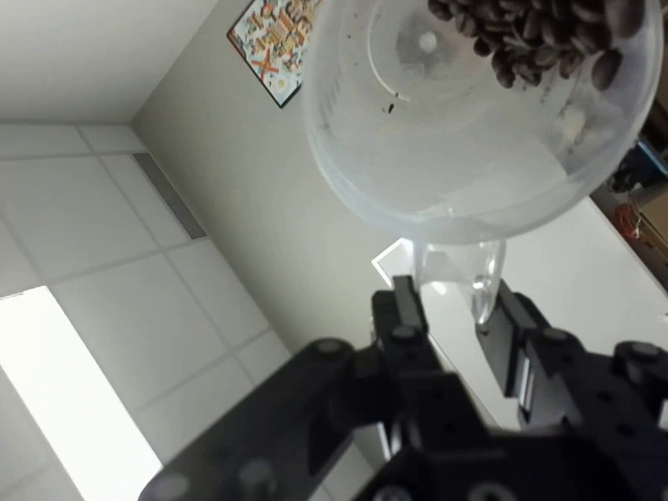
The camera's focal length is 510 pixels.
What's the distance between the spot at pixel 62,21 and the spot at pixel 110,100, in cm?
69.7 centimeters

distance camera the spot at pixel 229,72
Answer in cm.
295.5 centimeters

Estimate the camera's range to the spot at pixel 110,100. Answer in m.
3.044 meters

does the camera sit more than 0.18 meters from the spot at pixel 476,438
no

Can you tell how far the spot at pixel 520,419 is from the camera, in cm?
13.0 centimeters

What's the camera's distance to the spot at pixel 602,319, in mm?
2300 millimeters

